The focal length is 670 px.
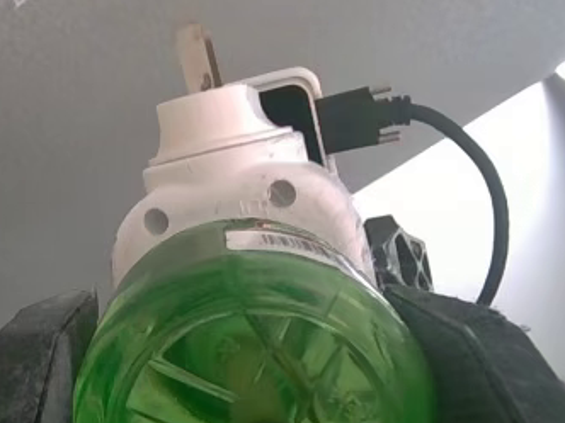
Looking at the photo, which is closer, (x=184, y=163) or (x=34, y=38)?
(x=184, y=163)

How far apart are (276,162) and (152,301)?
66mm

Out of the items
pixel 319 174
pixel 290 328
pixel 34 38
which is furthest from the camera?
pixel 34 38

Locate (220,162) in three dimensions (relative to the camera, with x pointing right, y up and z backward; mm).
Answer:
(-13, 10, -137)

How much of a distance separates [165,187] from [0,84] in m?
0.607

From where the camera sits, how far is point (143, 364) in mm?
75

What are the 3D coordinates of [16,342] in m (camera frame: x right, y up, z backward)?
(-0.031, -0.015, -0.074)

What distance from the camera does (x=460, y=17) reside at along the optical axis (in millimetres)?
769

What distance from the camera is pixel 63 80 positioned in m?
0.680

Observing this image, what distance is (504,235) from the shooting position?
9.35 inches

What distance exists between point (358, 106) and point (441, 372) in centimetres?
15.4

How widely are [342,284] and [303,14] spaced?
0.673 meters

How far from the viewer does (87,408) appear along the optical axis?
74 mm

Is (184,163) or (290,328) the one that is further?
(184,163)

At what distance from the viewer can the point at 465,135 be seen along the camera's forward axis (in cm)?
22.7

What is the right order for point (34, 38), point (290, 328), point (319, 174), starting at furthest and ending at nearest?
point (34, 38) > point (319, 174) > point (290, 328)

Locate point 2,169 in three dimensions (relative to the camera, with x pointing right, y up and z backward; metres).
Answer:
(-0.303, 0.047, -0.698)

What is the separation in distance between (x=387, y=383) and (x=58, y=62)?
666 mm

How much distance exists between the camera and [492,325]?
0.080m

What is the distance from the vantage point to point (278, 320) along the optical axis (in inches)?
2.96

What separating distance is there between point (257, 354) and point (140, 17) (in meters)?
0.651

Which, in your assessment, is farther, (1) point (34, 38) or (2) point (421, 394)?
(1) point (34, 38)

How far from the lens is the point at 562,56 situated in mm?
822
